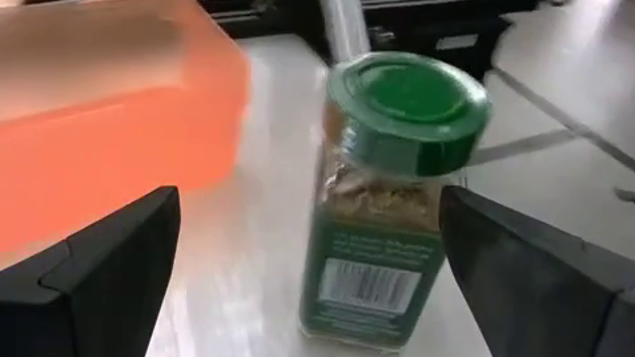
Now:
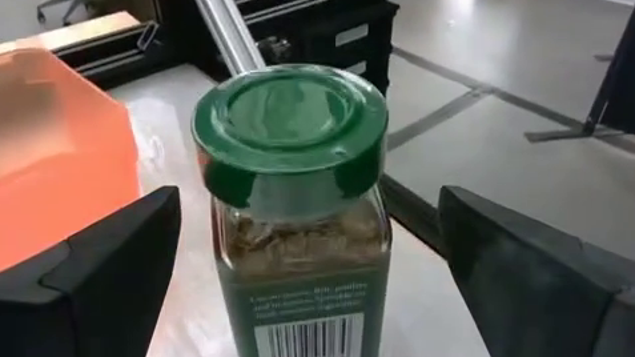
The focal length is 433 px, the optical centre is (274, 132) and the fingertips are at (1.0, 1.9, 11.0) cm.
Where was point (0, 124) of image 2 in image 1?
[130, 49]
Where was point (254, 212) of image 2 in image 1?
[359, 162]
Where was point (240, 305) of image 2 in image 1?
[322, 236]
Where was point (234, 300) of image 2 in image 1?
[319, 230]
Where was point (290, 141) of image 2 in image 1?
[403, 114]
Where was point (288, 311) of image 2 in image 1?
[360, 252]
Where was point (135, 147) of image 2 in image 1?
[245, 95]
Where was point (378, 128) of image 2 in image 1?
[479, 124]
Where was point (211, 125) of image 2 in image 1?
[343, 84]
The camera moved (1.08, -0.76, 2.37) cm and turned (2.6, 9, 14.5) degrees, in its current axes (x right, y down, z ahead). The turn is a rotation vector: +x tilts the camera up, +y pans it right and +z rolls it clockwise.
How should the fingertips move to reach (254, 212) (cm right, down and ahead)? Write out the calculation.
Same point in image 1: (359, 162)
Lens distortion: small
Without the rotation = (359, 162) rotated by (-2.6, -9, -14.5) degrees = (298, 167)
Shift in y = 167 − 212 = -45 px
Pixels from centre = 167 − 132 = 35 px
Depth = (focal length × move down − pixels from centre × move ahead) ÷ shift = (433 × (-0.76) − 35 × 2.37) ÷ (-45) = (-329.08 − 82.95) ÷ (-45) = -412.03 ÷ (-45) = 9.2 cm
Right of the camera = (x − centre x) × depth ÷ focal length = (254 − 274) × 9.2 ÷ 433 = -0.4 cm
Down from the camera = (y − centre y) × depth ÷ focal length = (212 − 132) × 9.2 ÷ 433 = 1.7 cm
Offset = (right, down, depth) − fingertips = (-0.4, 1.7, 9.2) − (1.0, 1.9, 11.0) = (-1.4, -0.2, -1.8) cm
Between the fingers? yes
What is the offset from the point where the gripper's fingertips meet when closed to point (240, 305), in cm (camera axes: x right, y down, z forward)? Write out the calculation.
Same point in image 1: (322, 236)
Lens distortion: small
Without the rotation = (322, 236) rotated by (-2.6, -9, -14.5) degrees = (282, 249)
Shift in y = 249 − 305 = -56 px
Pixels from centre = 249 − 132 = 117 px
Depth = (focal length × move down − pixels from centre × move ahead) ÷ shift = (433 × (-0.76) − 117 × 2.37) ÷ (-56) = (-329.08 − 277.29) ÷ (-56) = -606.37 ÷ (-56) = 10.8 cm
Right of the camera = (x − centre x) × depth ÷ focal length = (240 − 274) × 10.8 ÷ 433 = -0.8 cm
Down from the camera = (y − centre y) × depth ÷ focal length = (305 − 132) × 10.8 ÷ 433 = 4.3 cm
Offset = (right, down, depth) − fingertips = (-0.8, 4.3, 10.8) − (1.0, 1.9, 11.0) = (-1.8, 2.4, -0.2) cm
Between the fingers? no
